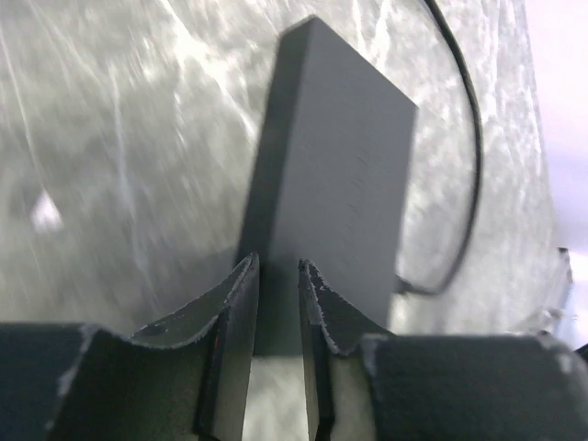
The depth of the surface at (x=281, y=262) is 15.2 centimetres.
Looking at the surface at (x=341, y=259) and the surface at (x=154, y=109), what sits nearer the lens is the surface at (x=154, y=109).
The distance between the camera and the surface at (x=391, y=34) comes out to 25.7 centimetres.
